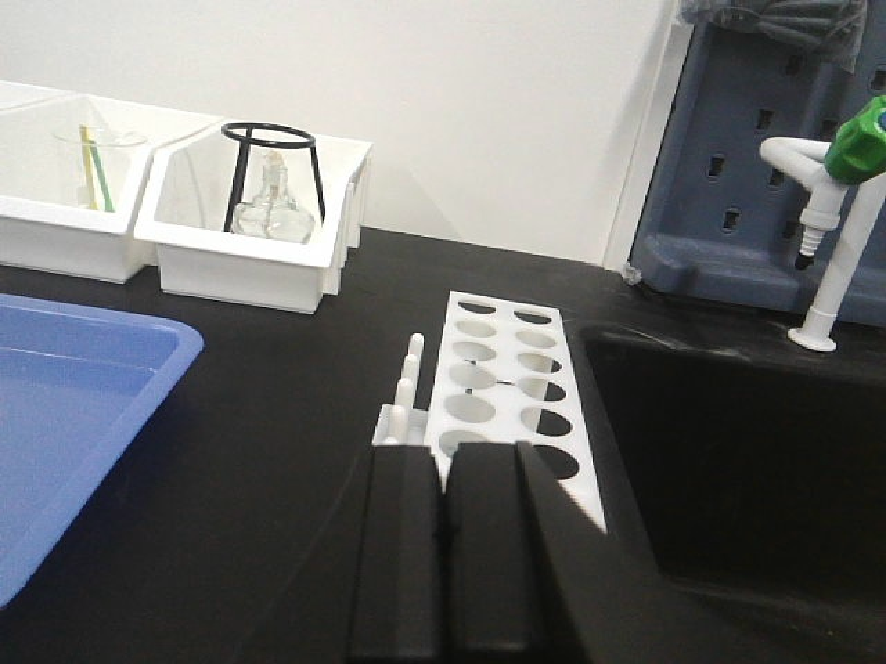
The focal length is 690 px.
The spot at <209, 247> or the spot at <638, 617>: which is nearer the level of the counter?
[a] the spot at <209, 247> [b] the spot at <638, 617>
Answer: a
